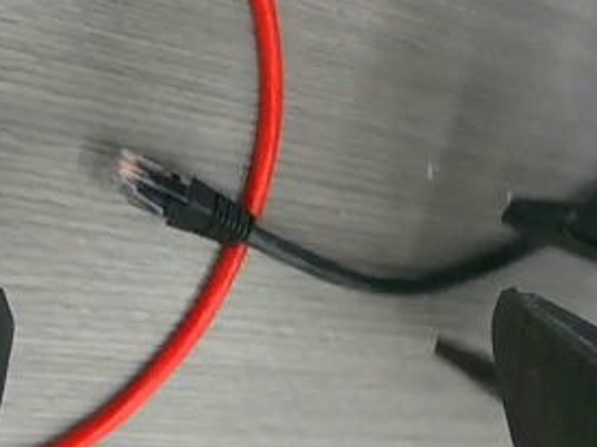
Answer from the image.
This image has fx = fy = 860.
In terms of distance to the camera, between pixel (576, 298) and pixel (14, 426) the larger belongs to pixel (576, 298).
From pixel (450, 402) to pixel (563, 96) it is 112 millimeters.
Pixel (450, 402) lies at roughly 302 millimeters from the camera.
The image puts pixel (515, 9) at a depth of 269 millimeters.
From the lens, pixel (563, 96) is about 287 millimeters away.
